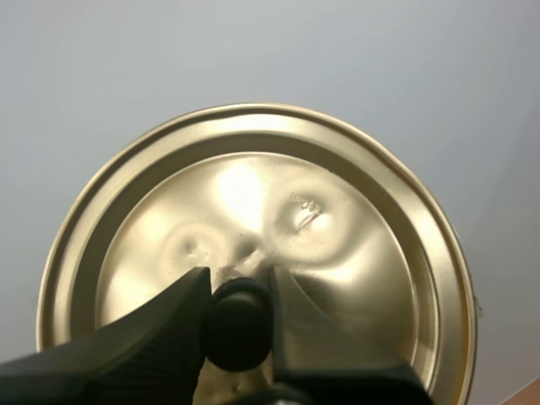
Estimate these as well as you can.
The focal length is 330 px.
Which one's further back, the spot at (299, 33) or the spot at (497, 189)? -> the spot at (497, 189)
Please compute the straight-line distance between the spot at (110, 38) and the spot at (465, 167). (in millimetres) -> 441 millimetres
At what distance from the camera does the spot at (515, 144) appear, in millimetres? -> 412 millimetres
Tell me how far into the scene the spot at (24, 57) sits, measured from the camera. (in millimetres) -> 352 millimetres
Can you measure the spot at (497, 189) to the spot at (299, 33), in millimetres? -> 320 millimetres
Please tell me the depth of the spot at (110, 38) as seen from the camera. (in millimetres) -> 355 millimetres
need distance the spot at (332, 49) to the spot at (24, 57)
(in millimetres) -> 338 millimetres
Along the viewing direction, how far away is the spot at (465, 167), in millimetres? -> 406 millimetres
